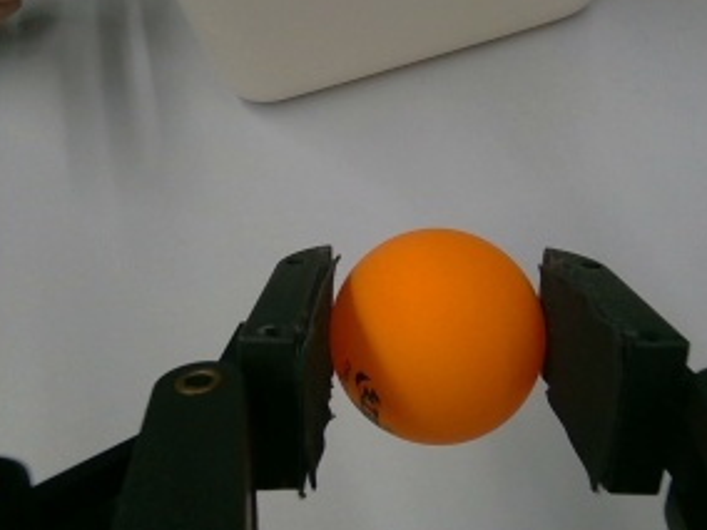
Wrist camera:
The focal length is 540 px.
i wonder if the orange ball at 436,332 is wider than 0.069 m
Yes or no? No
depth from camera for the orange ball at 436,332 Approx. 7.2 cm
